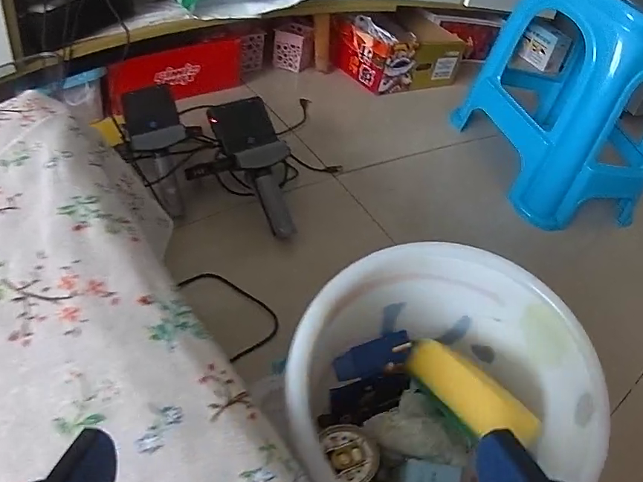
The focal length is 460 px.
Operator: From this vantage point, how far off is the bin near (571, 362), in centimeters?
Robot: 24.6 cm
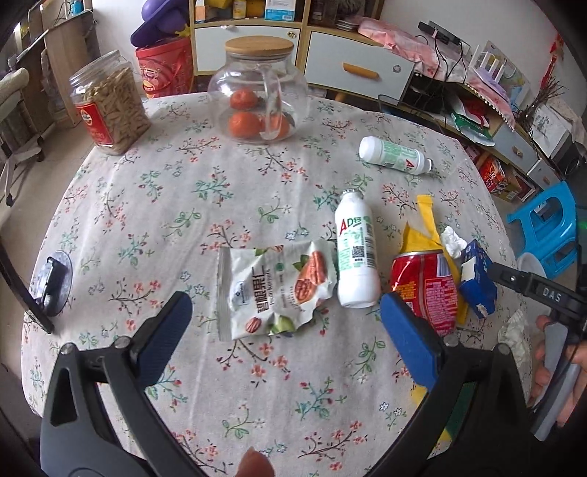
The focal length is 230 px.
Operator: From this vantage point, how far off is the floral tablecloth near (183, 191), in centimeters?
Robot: 23.0 cm
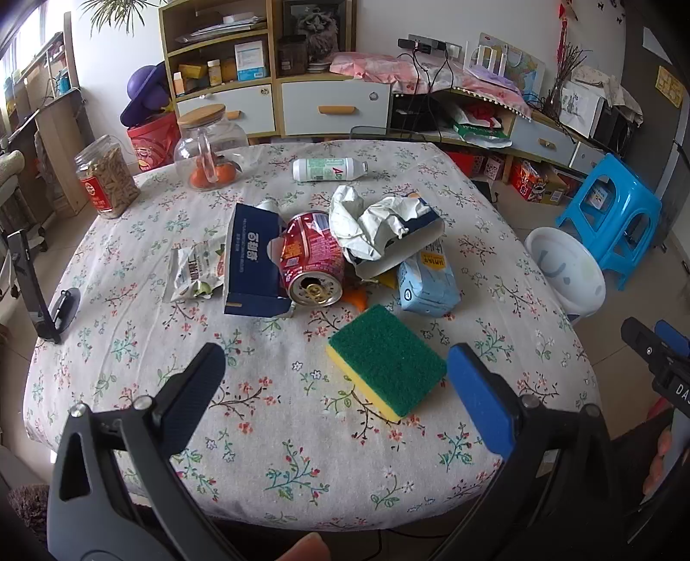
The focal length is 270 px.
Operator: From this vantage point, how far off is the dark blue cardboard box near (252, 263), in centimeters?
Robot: 22.7 cm
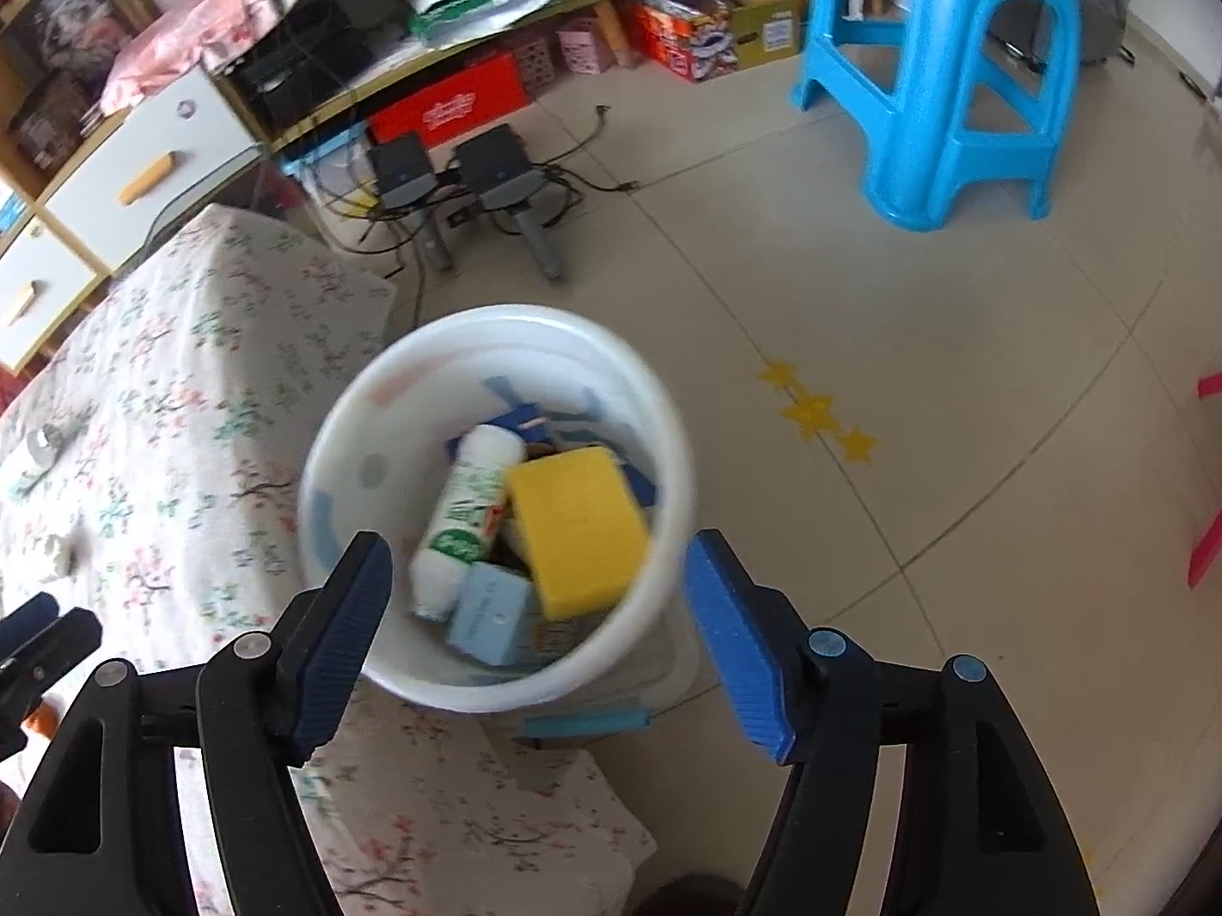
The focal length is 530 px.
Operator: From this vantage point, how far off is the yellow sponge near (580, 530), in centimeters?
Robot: 26.3 cm
